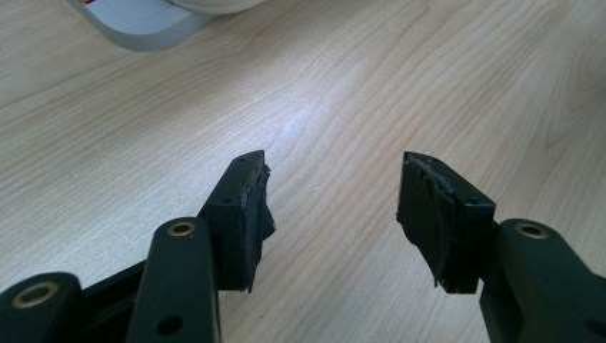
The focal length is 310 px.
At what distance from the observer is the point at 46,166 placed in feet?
0.428

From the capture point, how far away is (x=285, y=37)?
0.185 metres

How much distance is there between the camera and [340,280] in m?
0.147

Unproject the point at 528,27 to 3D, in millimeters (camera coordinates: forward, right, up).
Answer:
(252, 185, 118)

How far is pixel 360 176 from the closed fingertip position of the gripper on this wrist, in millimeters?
60

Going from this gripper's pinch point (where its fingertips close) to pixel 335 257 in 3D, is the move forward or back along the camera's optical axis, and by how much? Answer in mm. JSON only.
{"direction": "forward", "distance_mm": 38}

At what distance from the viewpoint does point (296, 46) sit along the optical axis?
0.185 metres

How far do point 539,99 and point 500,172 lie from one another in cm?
8.0

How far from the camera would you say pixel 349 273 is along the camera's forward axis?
149mm

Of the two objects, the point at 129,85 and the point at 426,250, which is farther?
the point at 129,85

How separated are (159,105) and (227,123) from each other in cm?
3.4

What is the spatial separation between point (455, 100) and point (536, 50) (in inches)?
4.22

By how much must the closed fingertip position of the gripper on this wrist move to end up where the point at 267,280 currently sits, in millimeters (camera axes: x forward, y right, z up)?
(27, -26, -47)

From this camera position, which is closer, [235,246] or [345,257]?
[235,246]

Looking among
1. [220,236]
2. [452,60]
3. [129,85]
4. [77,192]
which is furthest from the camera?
[452,60]

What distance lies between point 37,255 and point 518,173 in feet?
0.841

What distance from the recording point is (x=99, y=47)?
153mm

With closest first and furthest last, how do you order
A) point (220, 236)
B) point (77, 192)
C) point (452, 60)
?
point (220, 236)
point (77, 192)
point (452, 60)

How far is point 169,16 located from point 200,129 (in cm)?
6.1

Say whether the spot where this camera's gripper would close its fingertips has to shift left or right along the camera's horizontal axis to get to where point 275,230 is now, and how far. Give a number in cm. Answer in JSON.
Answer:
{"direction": "left", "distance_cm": 2.3}

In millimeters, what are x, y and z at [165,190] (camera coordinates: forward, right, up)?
(140, -62, -9)

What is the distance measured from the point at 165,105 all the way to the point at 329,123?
0.086 metres

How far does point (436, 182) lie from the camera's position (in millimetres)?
82

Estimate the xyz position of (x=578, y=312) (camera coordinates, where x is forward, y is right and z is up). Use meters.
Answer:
(0.048, 0.043, -0.022)

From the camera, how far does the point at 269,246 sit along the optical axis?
0.472 feet

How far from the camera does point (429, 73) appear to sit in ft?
0.677

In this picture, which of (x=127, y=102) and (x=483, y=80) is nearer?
(x=127, y=102)
